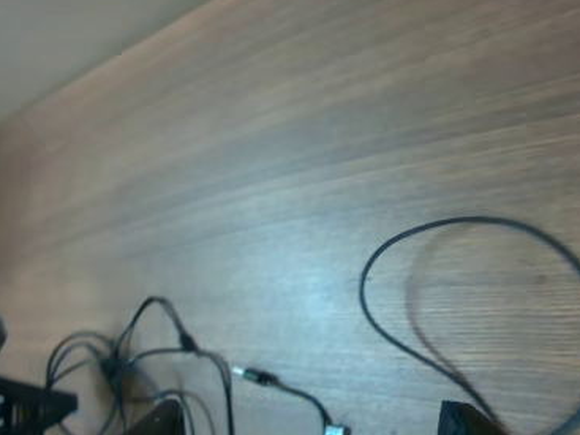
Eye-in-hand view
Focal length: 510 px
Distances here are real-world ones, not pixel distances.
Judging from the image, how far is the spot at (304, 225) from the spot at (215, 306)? ~11.3 cm
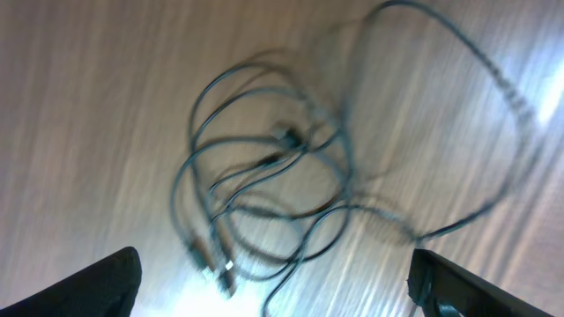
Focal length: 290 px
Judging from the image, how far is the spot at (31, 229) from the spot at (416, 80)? ~46.6 cm
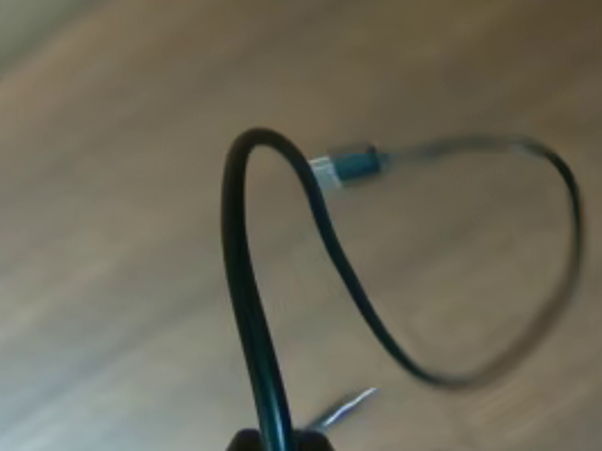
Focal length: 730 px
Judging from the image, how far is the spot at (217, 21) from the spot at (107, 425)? ~26.0 cm
